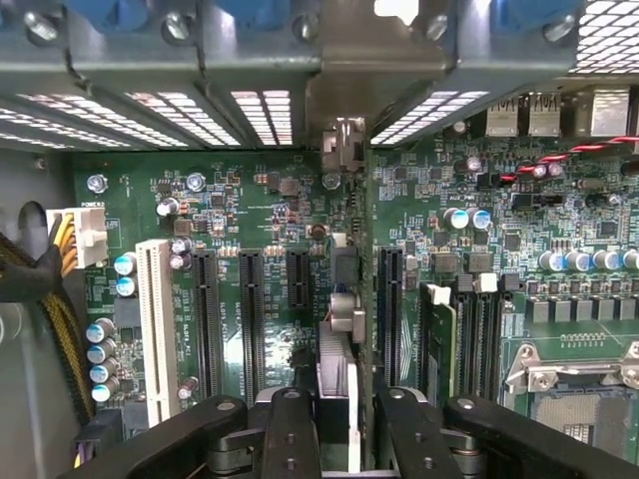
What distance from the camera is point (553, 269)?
17.5 cm

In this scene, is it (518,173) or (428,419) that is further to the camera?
(518,173)

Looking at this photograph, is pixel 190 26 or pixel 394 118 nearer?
pixel 190 26

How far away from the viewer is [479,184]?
17.5cm

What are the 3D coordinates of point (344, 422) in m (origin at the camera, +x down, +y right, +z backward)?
(0.050, 0.007, -0.110)

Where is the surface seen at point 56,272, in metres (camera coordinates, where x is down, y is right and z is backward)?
(0.009, -0.087, -0.129)

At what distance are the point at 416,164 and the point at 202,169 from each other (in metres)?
0.094

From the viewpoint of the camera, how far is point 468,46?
0.064 metres

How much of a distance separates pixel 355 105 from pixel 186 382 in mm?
145

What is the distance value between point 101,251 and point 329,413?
4.67 inches

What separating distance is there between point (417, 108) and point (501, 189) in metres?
0.103

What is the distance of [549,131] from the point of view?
16.0cm

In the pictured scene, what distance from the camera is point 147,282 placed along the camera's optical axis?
0.162m

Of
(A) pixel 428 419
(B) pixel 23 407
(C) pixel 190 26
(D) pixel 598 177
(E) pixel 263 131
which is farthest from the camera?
(D) pixel 598 177

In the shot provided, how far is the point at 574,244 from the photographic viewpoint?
0.182 metres

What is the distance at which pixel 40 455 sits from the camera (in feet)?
0.507

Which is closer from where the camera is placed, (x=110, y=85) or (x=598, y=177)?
(x=110, y=85)

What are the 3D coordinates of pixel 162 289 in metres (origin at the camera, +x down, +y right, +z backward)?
(0.019, -0.066, -0.165)

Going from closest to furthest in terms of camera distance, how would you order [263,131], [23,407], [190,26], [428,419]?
[190,26] < [428,419] < [263,131] < [23,407]

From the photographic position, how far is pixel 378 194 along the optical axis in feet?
0.574

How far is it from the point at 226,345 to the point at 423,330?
0.297ft

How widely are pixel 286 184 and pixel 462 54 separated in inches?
4.49

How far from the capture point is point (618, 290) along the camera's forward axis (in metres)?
0.186
